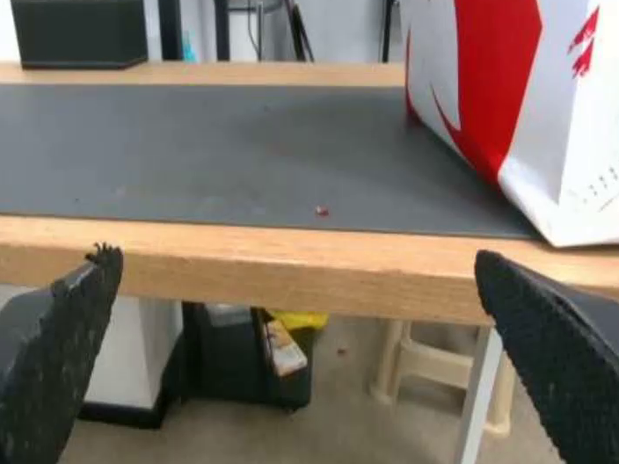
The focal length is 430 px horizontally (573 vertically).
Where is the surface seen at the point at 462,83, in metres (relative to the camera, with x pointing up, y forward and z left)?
(0.069, 0.278, -0.093)

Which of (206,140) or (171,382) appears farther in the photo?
(171,382)

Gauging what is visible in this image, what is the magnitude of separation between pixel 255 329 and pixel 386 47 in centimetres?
175.8

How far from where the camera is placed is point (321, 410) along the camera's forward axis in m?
1.246

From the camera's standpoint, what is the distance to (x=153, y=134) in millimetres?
431

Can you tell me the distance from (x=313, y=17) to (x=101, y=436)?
2431 mm

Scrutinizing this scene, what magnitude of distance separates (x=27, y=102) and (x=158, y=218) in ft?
1.311

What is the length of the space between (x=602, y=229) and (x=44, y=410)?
0.909ft

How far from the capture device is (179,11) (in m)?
1.013

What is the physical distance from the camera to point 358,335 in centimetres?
153.0

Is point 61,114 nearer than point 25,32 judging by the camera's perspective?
Yes

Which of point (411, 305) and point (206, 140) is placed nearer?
point (411, 305)

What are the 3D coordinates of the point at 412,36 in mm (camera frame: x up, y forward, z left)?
(109, 334, -76)

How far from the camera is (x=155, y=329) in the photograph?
1157mm

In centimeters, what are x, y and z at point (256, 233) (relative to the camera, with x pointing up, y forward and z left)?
(-0.1, 27.0, 3.4)

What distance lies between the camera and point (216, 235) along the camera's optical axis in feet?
0.875

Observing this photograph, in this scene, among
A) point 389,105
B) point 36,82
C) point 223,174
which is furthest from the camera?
point 36,82

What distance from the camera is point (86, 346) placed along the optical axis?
0.324 feet

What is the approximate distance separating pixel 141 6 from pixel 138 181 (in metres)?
0.616

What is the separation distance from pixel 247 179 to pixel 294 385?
0.955 metres

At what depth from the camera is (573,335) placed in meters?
0.093

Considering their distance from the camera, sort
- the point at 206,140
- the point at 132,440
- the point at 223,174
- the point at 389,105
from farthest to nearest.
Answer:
the point at 132,440
the point at 389,105
the point at 206,140
the point at 223,174

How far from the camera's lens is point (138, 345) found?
108.9cm
